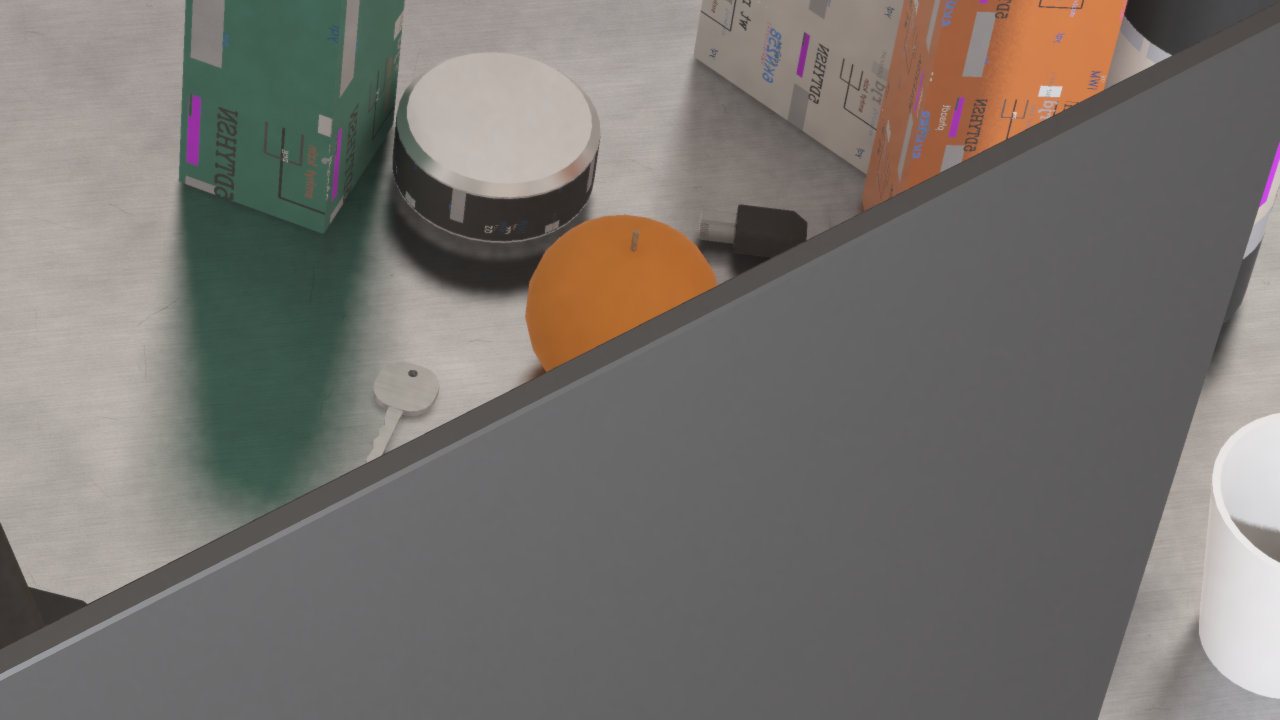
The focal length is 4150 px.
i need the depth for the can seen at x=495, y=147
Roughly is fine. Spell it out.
One hundred seventy-one centimetres.
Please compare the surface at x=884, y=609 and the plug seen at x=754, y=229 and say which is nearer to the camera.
The surface at x=884, y=609.
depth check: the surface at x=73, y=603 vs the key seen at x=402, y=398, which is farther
The key seen at x=402, y=398.
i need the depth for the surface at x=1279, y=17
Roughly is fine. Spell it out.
One hundred fifteen centimetres.
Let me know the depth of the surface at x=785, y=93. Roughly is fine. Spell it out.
One hundred seventy-eight centimetres.
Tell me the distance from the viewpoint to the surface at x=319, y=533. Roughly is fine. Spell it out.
One hundred centimetres.
